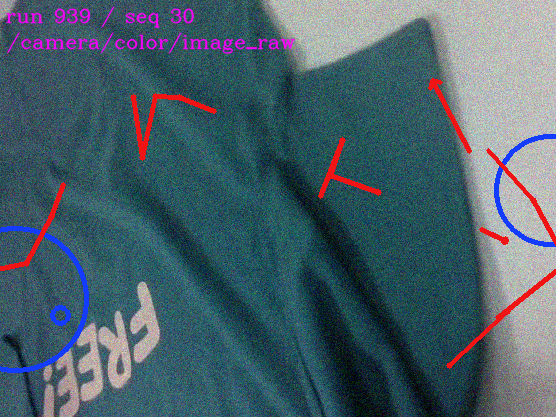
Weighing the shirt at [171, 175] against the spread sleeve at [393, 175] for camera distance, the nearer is the spread sleeve.
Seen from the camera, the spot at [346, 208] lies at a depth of 25.1 cm.
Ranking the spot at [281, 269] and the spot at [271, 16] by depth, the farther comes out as the spot at [271, 16].
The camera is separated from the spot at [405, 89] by 23.8 cm.
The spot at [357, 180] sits 25.0 cm from the camera.
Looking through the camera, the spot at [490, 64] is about 21.2 cm away.
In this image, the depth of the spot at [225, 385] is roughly 28.7 cm.
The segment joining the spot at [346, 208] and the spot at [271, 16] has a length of 13.0 cm.
